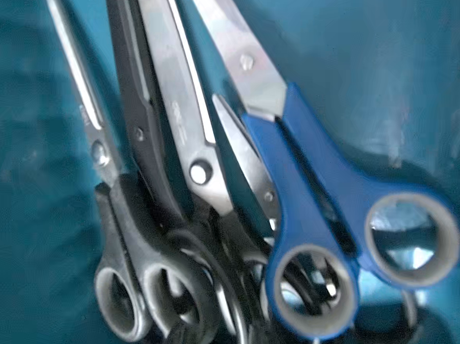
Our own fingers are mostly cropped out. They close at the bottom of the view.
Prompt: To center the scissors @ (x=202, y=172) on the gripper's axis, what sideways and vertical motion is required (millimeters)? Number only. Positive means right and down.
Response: (-2, -48)

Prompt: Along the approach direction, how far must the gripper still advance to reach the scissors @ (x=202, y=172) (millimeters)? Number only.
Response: 29

